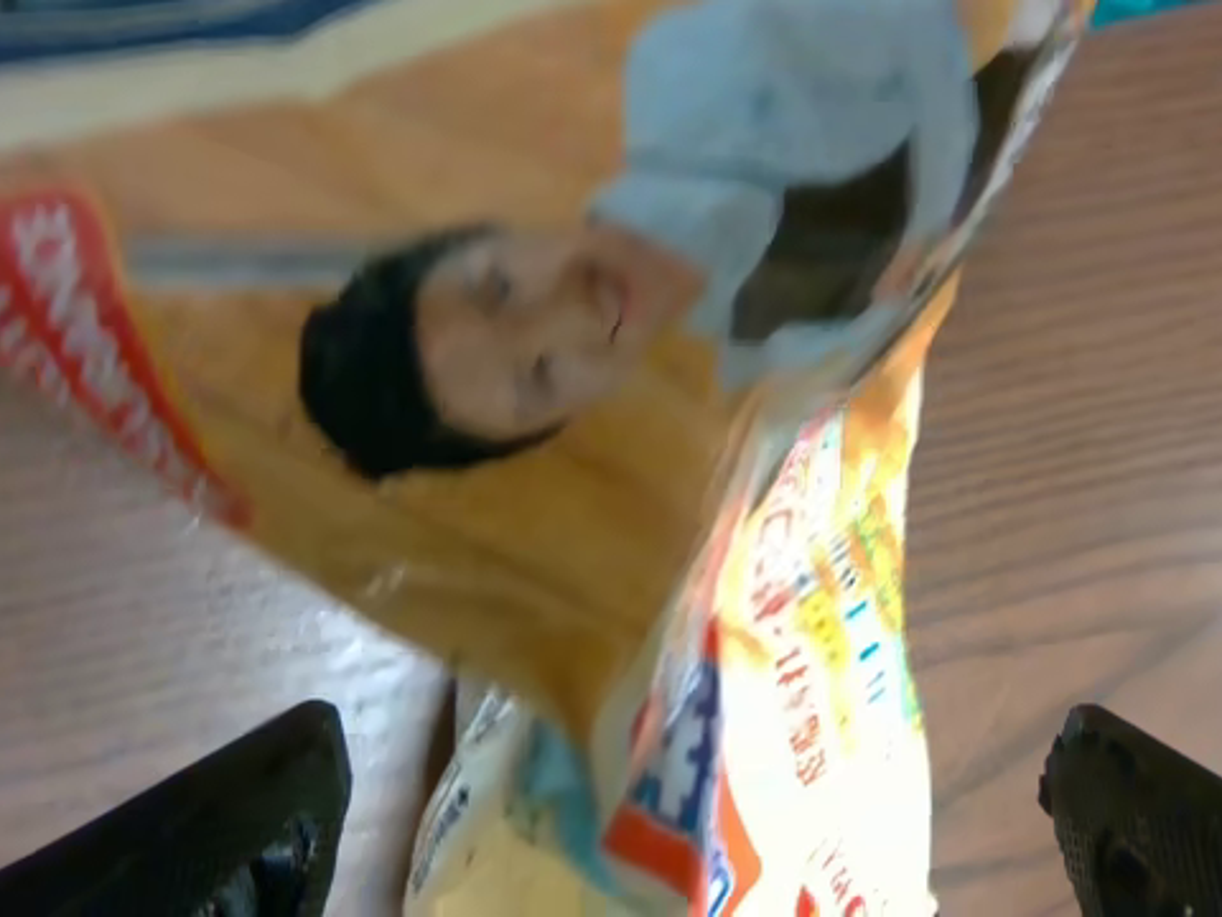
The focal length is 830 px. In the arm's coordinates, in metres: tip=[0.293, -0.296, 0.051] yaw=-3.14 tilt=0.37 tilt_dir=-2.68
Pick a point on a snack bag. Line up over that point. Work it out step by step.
Snack bag: pixel (492, 322)
Going straight down, the gripper lands at: (682, 747)
Gap right in the image: about -0.020 m
Gap up in the image: about 0.051 m
Image right, in the arm's axes = (cos(yaw), sin(yaw)) = (cos(-3.14), sin(-3.14)) = (-1.000, -0.002)
Image up, in the arm's axes = (-sin(yaw), cos(yaw)) = (0.002, -1.000)
Move = gap right * image right + gap up * image up = -0.020 * (-1.000, -0.002) + 0.051 * (0.002, -1.000) = (0.020, -0.051) m
Target = tip + move = (0.293, -0.296) + (0.020, -0.051) = (0.313, -0.347) m
Length of the move = sqrt(0.020^2 + (-0.051)^2) = 0.055 m
Lined up before the move (within 0.02 m)? 0.055 >= 0.02, so no
